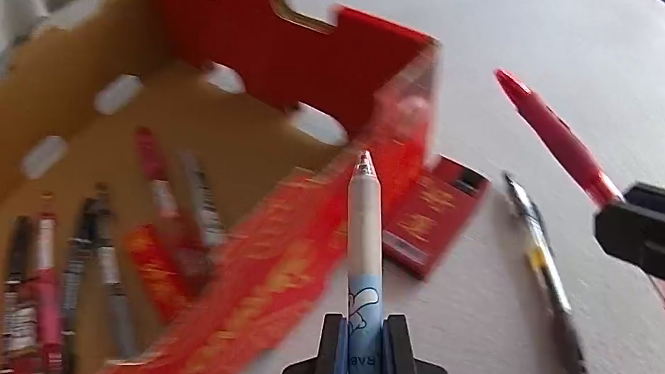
> Planning a pinch grasp on the small red box near x=430, y=219: how wide is it (centimetres)?
Roughly 3 cm.
> Q: distance between the small red box near x=430, y=219 and the cardboard box near x=204, y=304 (centimetres)?
Roughly 12 cm.
> Identify the one closer to the camera: the cardboard box near x=204, y=304 or the black pen near x=550, y=290.
The cardboard box.
> Estimate the camera's range to the small red box near x=430, y=219. Give it in centimetres.
Roughly 22 cm.
